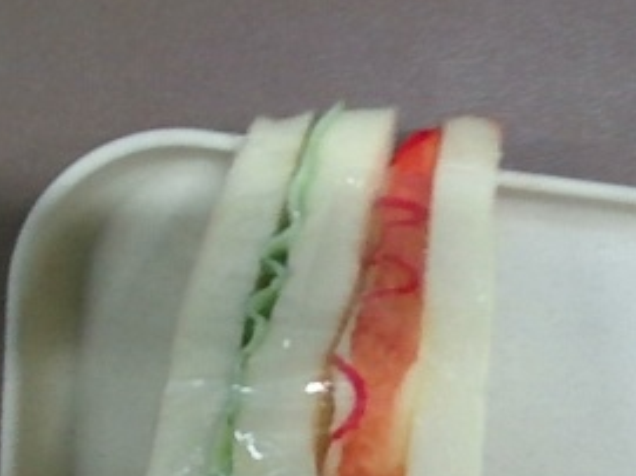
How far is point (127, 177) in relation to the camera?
0.196m

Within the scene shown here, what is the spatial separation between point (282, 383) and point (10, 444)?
9.2 centimetres

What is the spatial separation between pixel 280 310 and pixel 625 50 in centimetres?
10.6

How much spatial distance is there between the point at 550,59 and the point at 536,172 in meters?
0.024

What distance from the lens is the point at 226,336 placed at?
0.137 meters

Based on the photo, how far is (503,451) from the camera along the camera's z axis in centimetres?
19.4

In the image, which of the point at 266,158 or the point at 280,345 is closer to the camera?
the point at 280,345

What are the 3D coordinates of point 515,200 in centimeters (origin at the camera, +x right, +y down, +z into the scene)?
(4.3, -0.8, 19.4)

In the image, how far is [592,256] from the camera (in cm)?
19.4

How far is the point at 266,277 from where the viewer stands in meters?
0.139

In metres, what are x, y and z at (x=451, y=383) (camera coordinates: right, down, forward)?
(0.019, 0.021, 0.128)

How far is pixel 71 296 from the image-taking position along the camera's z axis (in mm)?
197

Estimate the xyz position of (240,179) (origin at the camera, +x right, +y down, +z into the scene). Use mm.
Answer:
(-12, -9, 153)

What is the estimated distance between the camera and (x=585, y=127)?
0.194 metres

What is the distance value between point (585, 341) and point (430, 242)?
0.073m

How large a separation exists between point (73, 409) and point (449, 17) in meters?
0.114

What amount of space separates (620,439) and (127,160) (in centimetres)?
12.2

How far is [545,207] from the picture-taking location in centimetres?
19.4

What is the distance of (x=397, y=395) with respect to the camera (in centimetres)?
12.6
